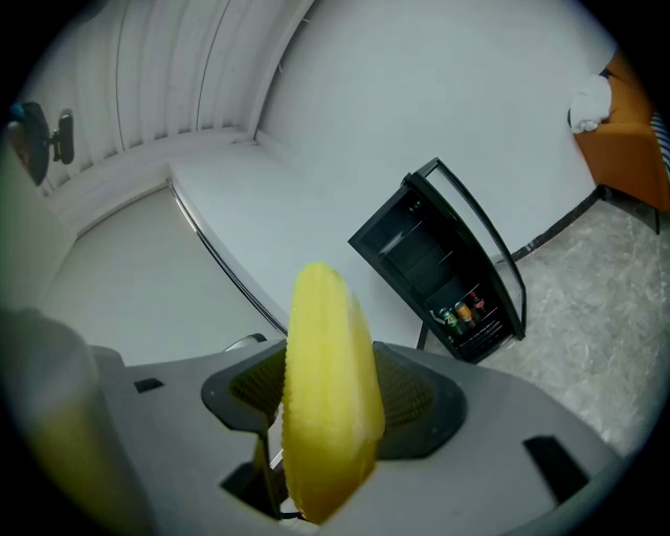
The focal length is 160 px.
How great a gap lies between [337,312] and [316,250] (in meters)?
1.034

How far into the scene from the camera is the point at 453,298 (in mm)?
857

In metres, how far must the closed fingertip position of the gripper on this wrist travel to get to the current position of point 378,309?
1.096

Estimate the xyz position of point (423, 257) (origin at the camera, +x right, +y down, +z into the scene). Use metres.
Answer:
(0.536, -0.044, 0.884)

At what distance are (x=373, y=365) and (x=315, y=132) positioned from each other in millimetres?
1669

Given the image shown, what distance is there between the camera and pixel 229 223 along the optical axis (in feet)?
2.852

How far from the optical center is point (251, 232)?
92.0 cm

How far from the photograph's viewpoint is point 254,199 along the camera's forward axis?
1067 mm

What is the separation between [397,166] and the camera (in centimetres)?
102.6

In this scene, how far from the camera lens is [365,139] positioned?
1.027 metres

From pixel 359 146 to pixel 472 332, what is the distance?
60.06 inches

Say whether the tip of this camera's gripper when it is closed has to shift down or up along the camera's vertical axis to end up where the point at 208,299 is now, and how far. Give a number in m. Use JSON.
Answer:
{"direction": "down", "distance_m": 0.163}

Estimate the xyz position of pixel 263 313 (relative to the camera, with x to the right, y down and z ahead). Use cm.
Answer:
(-45.4, 31.3, 93.1)

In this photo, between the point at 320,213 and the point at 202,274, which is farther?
the point at 320,213

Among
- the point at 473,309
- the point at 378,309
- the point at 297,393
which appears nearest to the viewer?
the point at 297,393

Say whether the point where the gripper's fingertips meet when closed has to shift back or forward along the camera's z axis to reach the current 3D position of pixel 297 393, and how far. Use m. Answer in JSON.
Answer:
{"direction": "back", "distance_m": 0.042}

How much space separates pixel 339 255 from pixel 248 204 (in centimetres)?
77.1

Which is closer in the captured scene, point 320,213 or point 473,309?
point 473,309

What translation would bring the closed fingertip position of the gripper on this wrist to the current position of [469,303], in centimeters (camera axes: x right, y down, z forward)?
(73.3, 15.7, 58.3)

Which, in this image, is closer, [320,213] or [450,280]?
[450,280]

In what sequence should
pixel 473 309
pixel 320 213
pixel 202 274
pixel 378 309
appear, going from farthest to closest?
1. pixel 320 213
2. pixel 378 309
3. pixel 202 274
4. pixel 473 309

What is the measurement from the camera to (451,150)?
766 mm

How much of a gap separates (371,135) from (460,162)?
668mm

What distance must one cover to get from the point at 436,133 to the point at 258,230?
1350 mm

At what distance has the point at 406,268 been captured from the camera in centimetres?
93.8

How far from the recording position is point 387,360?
0.244 ft

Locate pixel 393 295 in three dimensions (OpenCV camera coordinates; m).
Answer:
(0.484, 0.262, 1.257)
